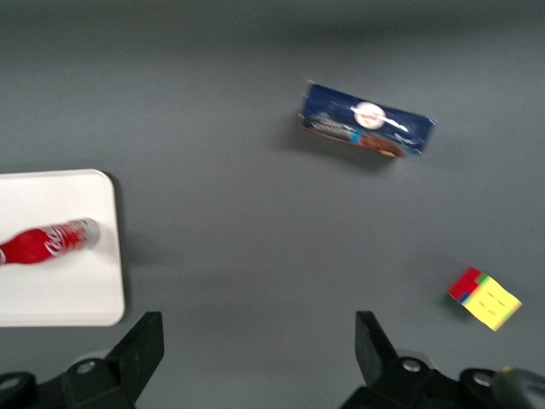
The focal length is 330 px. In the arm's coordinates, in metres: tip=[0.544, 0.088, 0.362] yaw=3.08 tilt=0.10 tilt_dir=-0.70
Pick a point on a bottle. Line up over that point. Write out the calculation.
Bottle: at (38, 244)
Where the gripper would land: (290, 221)
Offset right in the picture: about -0.329 m
Offset up in the picture: about -0.013 m
Picture right, in the arm's axes = (cos(yaw), sin(yaw)) = (cos(3.08), sin(3.08)) = (-0.998, 0.062)
Picture up, in the arm's axes = (-sin(yaw), cos(yaw)) = (-0.062, -0.998)
Move = offset right * picture right + offset up * picture up = -0.329 * (-0.998, 0.062) + (-0.013) * (-0.062, -0.998) = (0.329, -0.007) m
Target = tip + move = (0.544, 0.088) + (0.329, -0.007) = (0.873, 0.081) m
Length of the move = sqrt(0.329^2 + (-0.007)^2) = 0.329 m
Lined up before moving (within 0.02 m)? 0.329 >= 0.02, so no
